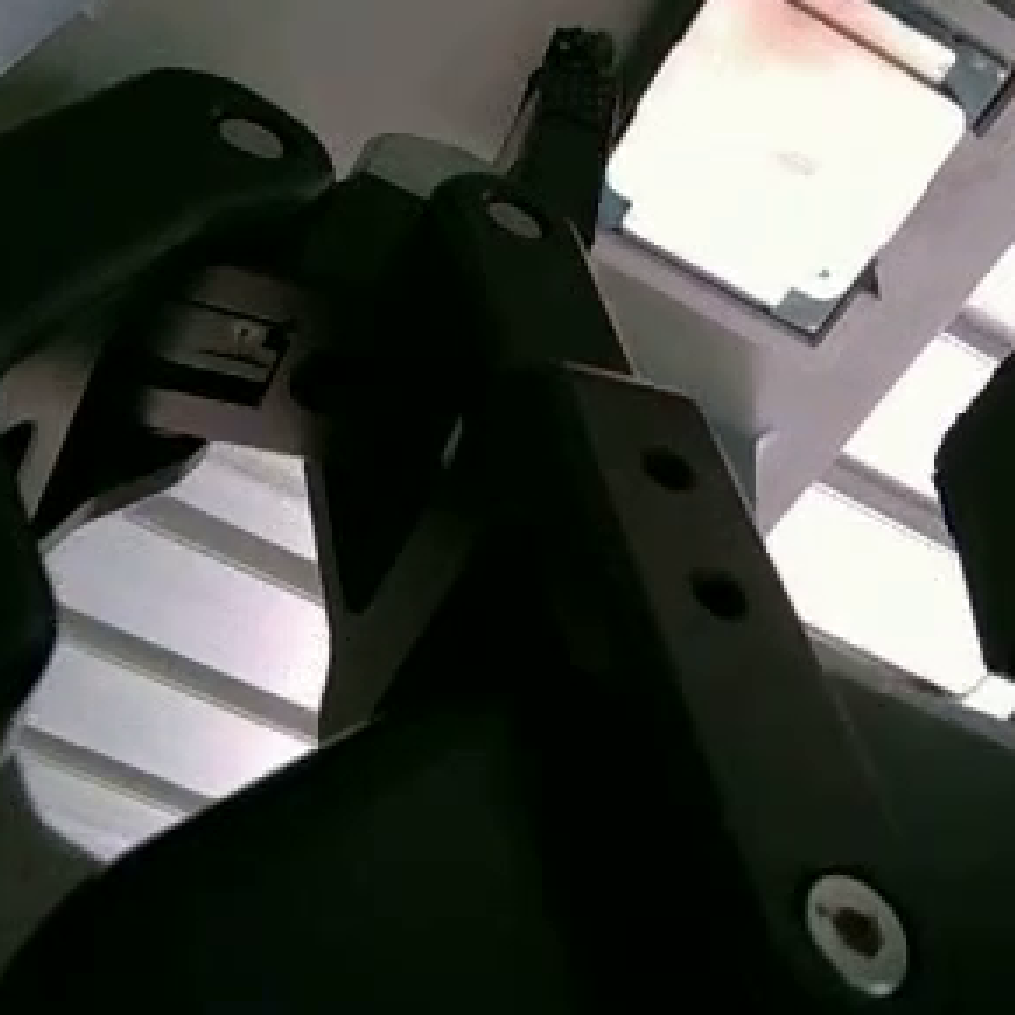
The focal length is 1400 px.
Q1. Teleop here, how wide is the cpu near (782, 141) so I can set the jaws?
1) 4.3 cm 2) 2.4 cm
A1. 1

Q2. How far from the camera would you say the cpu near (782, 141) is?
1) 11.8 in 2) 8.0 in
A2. 2

